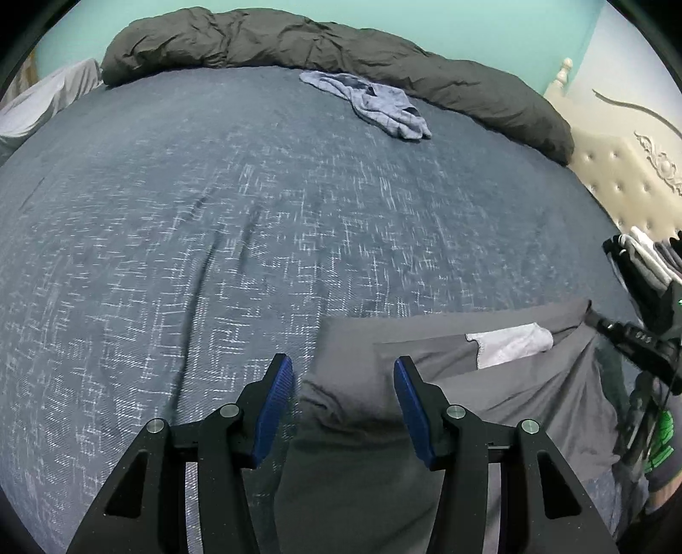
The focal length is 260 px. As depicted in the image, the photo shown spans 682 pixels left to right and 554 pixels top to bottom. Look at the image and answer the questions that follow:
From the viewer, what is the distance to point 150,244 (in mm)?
153

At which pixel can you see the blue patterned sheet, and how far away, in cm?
(255, 235), 18.5 cm

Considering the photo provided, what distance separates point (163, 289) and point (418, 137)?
42.9 centimetres

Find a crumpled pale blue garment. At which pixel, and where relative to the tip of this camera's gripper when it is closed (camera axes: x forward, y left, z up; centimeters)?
[375, 104], offset (25.3, -6.1, 37.1)

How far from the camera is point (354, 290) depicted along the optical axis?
182 millimetres

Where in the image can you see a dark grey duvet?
(298, 38)

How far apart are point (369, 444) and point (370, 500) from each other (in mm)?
34

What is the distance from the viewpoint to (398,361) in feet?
0.358

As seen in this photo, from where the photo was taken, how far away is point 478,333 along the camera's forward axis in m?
0.187

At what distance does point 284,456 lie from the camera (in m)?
0.118

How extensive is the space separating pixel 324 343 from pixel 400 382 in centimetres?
6.4

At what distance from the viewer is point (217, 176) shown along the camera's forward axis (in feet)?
0.695

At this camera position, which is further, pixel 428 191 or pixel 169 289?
pixel 428 191

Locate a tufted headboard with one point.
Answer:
(617, 179)

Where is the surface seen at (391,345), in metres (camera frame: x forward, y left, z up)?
(0.165, -0.032, -0.033)

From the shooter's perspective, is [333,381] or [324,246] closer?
[333,381]

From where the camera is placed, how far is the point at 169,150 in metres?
0.223

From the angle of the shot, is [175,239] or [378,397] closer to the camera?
[378,397]

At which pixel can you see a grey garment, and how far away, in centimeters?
(511, 396), 16.3 centimeters

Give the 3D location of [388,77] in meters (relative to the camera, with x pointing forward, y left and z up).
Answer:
(0.566, -0.135, 0.619)

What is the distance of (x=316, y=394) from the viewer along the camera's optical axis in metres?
0.138

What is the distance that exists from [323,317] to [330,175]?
15.9 cm
